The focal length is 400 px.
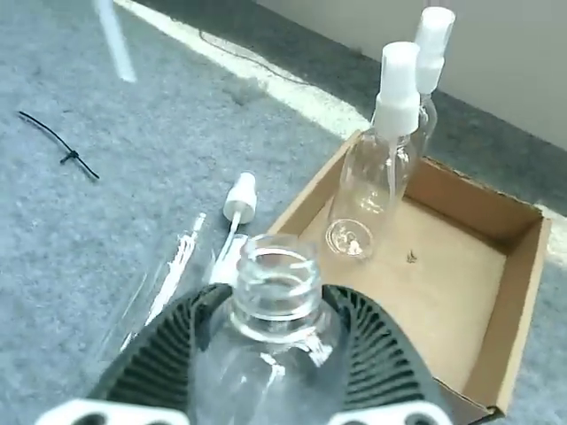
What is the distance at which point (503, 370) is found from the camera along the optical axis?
0.21 m

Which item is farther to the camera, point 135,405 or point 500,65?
point 500,65

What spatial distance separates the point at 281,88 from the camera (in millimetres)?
410

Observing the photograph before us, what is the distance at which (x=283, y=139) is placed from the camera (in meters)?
0.36

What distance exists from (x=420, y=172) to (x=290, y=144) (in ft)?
0.38

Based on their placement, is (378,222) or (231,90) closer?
(378,222)

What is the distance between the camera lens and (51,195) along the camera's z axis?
0.955ft

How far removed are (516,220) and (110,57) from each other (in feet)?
1.32

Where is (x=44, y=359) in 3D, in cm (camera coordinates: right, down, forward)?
(-13.7, 8.0, 22.0)

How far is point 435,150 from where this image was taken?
378mm

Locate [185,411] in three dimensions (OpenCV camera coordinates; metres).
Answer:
(-0.021, 0.039, 0.078)

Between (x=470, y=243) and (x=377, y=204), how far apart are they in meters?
0.11

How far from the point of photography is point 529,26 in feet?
1.19

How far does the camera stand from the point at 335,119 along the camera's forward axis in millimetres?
389

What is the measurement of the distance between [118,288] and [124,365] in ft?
0.61

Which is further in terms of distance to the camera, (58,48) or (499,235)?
(58,48)

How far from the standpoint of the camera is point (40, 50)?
40.2 centimetres

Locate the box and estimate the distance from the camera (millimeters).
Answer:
(443,257), 296 millimeters
